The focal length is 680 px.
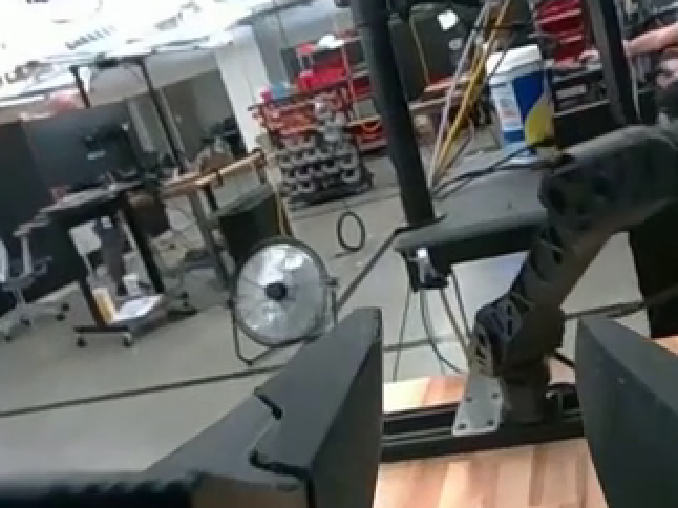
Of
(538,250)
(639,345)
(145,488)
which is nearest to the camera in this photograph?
(145,488)

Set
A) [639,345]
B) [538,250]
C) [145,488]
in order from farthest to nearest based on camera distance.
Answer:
[538,250], [639,345], [145,488]

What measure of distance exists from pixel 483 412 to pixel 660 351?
0.67 meters

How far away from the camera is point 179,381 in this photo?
11.108 ft

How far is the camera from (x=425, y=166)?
3.746 feet

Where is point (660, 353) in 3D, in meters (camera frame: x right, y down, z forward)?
(0.042, 0.013, 0.085)

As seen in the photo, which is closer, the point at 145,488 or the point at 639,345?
the point at 145,488

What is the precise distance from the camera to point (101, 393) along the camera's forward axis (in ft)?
11.71

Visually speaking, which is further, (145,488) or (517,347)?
(517,347)

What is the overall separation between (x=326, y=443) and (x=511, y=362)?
24.88 inches

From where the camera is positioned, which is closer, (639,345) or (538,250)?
(639,345)

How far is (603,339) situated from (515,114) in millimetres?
1196

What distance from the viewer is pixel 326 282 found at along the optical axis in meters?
3.25

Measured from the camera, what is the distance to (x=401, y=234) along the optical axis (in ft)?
3.50

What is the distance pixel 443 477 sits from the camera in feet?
2.23

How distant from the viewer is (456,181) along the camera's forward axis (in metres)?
1.22

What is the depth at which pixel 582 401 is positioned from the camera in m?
0.10

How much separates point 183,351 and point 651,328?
3123mm

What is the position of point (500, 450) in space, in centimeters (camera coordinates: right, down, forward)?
(16.6, 20.0, 68.6)

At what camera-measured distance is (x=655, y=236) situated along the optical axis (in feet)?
2.90

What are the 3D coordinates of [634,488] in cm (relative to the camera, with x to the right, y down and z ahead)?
(3.6, 2.9, 8.0)

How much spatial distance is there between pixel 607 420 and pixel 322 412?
0.135 ft

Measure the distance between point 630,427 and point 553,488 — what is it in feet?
1.90
